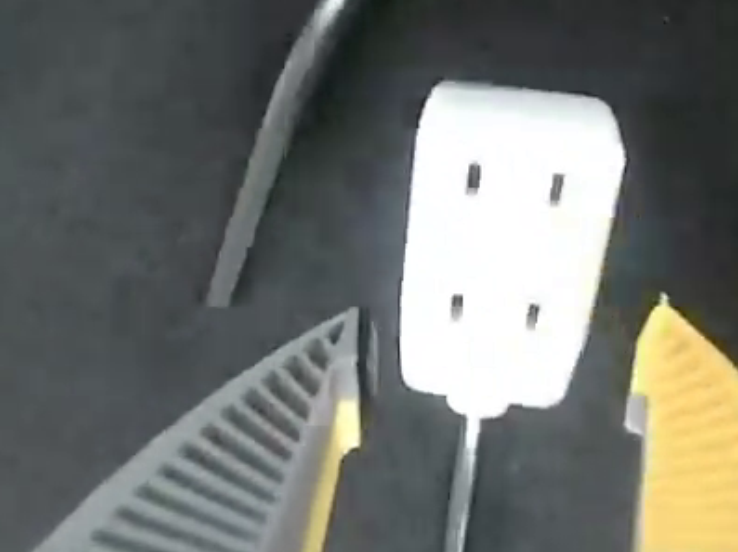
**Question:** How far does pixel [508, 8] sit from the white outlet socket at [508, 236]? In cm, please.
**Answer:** about 4.4 cm

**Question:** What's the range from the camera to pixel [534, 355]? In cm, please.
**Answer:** about 13.3 cm

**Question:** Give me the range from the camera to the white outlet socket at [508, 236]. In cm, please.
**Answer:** about 11.8 cm

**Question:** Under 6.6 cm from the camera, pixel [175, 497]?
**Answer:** nope

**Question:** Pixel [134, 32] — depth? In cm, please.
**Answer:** about 14.7 cm

